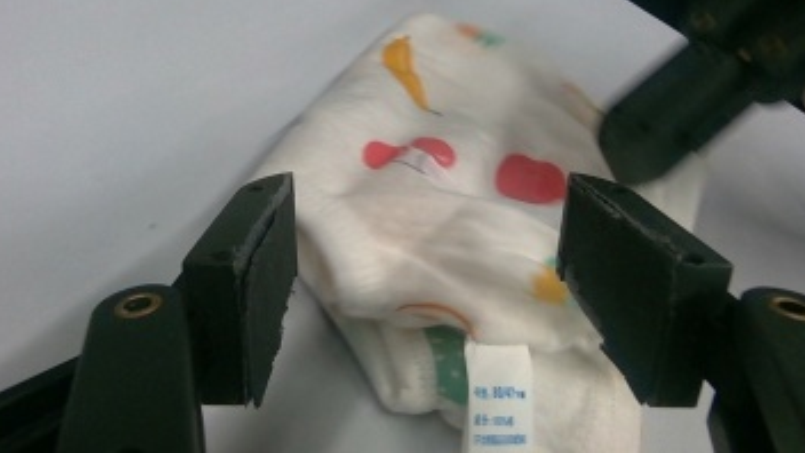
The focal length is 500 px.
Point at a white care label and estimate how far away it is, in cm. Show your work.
Position in the image: (497, 394)
Edges: (469, 396), (533, 396)
Apparent size = 533 - 469 = 64 px
Physical size ≈ 1.5 cm
Distance from the camera = focal length * physical size / apparent size = 500 * 1.5 / 64 = 11.7 cm
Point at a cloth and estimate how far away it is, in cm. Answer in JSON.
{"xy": [440, 213], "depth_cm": 13.1}
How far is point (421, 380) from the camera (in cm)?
12.4
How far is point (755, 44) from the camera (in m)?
0.136
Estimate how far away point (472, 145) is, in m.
0.177
